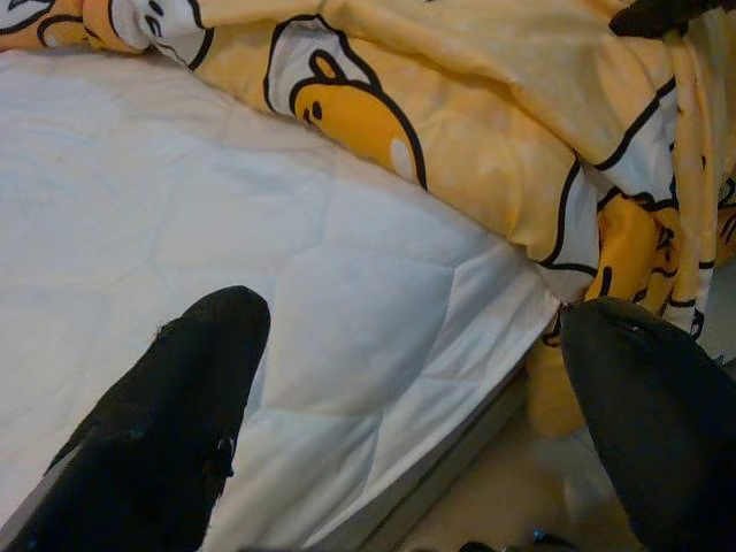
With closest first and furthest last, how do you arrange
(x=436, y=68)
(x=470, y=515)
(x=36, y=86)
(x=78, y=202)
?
(x=436, y=68)
(x=78, y=202)
(x=36, y=86)
(x=470, y=515)

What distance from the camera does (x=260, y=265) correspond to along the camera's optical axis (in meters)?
0.317

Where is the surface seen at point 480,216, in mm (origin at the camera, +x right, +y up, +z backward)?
(71, 40, -311)

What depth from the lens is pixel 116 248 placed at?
34.3 centimetres

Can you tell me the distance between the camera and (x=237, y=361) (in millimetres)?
86

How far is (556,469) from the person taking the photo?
2.679ft

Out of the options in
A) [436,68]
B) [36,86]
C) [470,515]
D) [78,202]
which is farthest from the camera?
[470,515]

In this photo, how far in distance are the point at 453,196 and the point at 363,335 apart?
10.8 cm

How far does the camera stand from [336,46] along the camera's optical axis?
0.316m

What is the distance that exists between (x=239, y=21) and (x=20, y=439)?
0.306m

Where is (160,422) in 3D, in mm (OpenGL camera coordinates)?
(-28, -19, -61)

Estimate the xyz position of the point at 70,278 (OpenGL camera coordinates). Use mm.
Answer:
(-217, -1, -338)

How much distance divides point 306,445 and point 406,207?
171 millimetres

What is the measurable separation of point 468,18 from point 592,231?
169 millimetres

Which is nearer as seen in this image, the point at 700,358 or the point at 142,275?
the point at 700,358

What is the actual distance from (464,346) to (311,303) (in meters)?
0.118

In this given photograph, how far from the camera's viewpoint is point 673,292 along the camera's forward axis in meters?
0.377

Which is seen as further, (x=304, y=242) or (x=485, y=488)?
(x=485, y=488)

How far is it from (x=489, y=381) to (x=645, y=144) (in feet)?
0.637

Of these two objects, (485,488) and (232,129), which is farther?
(485,488)

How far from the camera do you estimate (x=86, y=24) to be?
0.427 meters

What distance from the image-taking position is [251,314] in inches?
3.78

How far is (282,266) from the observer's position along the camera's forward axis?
1.031 ft
